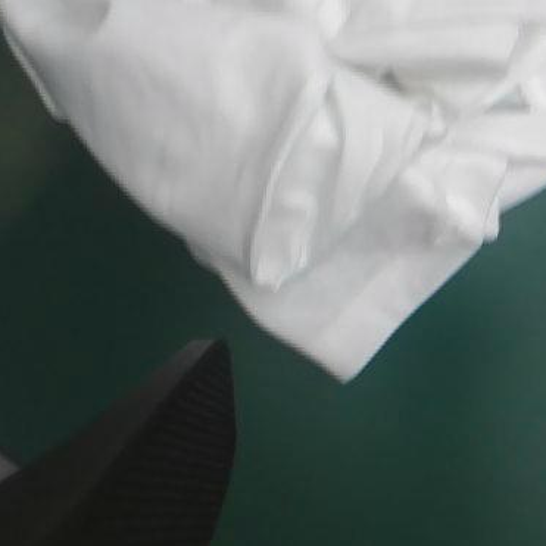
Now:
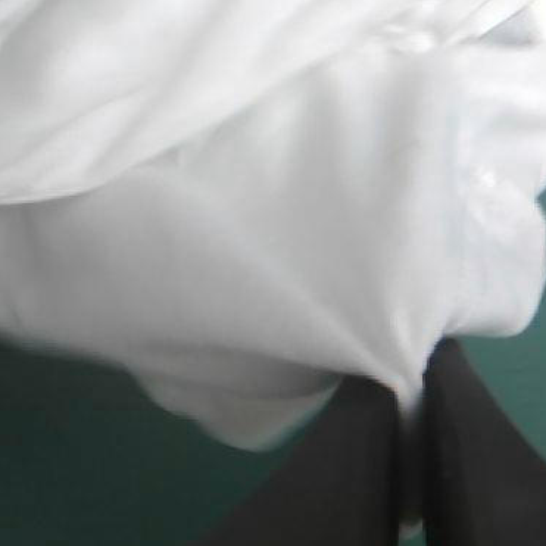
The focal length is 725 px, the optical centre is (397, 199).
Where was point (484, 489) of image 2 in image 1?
on the gripper
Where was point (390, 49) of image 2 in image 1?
[430, 125]
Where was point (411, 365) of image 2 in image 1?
moved
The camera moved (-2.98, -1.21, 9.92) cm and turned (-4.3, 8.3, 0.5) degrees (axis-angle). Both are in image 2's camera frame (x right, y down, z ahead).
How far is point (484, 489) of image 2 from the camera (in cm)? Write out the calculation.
Match in image 1: it moves with the camera, so can't triangulate
Depth by eye ≈ 7.6 cm
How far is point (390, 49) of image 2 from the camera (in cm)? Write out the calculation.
Match in image 1: (430, 125)
Lens distortion: small
Corrected for the turn = (430, 125) rotated by (4.3, -8.3, -0.5) degrees = (324, 69)
Parallax in x = 324 - 390 = -66 px
Pixels from centre = 324 - 397 = -73 px
Depth = (focal length · move right - pixels from centre · move ahead) / parallax = (725 · (-2.98) - (-73) · 9.92) / (-66) = (-2160.5 - (-724.16)) / (-66) = -1436.34 / (-66) = 21.8 cm
